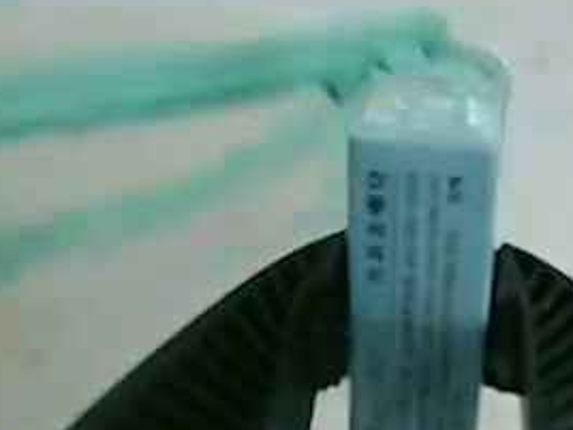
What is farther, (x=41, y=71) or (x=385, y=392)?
(x=41, y=71)

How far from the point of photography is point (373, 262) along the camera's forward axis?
4.84 inches

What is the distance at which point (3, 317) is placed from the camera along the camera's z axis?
1.194 feet

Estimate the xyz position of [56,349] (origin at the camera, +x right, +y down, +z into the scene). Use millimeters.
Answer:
(-78, 46, 362)

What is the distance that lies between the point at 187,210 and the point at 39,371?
7.9cm

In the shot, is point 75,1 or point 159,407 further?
point 75,1

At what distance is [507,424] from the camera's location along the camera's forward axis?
1.226ft

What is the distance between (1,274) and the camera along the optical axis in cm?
37.1

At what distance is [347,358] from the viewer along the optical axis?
0.130 m

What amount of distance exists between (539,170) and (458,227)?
0.329 meters

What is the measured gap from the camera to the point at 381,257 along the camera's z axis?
12.2 centimetres

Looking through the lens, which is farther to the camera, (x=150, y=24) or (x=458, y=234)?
(x=150, y=24)

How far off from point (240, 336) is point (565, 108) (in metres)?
0.371

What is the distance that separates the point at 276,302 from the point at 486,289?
0.087ft

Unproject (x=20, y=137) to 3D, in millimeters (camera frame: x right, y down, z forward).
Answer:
(-102, -31, 396)

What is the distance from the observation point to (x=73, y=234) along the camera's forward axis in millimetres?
382

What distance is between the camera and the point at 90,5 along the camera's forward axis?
431mm

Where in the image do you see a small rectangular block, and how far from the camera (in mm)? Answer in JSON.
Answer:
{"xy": [424, 238], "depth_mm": 120}
